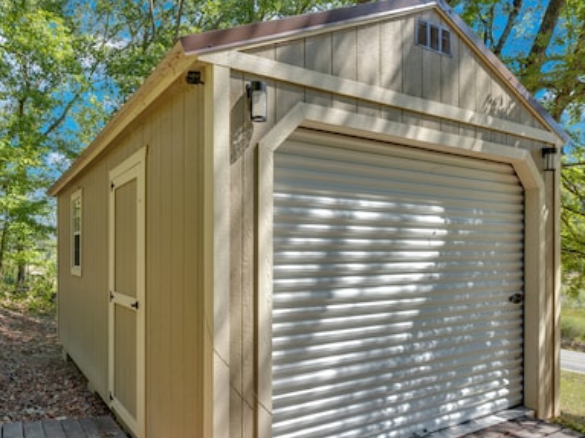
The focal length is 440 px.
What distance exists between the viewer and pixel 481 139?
3929mm

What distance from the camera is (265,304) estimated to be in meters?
2.52

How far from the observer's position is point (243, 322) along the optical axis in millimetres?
2429

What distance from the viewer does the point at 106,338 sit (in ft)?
14.0

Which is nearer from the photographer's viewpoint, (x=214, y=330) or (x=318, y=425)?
(x=214, y=330)

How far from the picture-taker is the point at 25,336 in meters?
8.19

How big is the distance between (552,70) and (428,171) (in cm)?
381

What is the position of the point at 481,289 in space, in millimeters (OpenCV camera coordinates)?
(1659, 643, 4088)

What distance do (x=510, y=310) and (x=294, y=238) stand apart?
267cm

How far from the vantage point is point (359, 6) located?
3.11 m

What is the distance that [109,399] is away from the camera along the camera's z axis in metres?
4.03

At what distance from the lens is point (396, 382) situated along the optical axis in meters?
3.32

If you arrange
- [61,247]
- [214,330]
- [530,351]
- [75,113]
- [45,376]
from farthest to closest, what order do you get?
1. [75,113]
2. [61,247]
3. [45,376]
4. [530,351]
5. [214,330]

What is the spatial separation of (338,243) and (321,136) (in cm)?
72

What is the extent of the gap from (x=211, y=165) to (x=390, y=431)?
2.35 m

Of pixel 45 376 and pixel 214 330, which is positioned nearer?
pixel 214 330

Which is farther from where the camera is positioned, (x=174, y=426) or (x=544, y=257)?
(x=544, y=257)

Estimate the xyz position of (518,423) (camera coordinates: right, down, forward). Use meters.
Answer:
(1.98, 1.83, 4.00)

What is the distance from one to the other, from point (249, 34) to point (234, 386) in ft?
6.56

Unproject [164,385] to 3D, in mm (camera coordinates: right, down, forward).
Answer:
(-890, 1153, 2861)

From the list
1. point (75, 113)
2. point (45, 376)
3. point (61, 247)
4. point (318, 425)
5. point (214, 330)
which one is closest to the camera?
point (214, 330)

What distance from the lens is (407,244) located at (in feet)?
11.5

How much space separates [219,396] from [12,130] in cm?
1288
